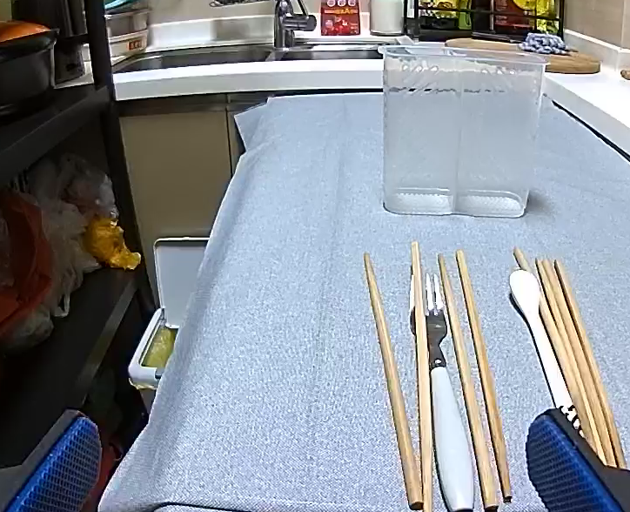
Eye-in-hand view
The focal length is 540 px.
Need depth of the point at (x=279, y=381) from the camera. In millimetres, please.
It's 310 mm away.
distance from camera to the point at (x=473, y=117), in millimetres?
About 457 mm.
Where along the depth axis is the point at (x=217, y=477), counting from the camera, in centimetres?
It's roughly 25 cm from the lens.
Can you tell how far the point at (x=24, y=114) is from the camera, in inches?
The point at (x=24, y=114) sits about 29 in away.
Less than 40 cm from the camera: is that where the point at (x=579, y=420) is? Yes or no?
Yes
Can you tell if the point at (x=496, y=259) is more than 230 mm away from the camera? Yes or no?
Yes
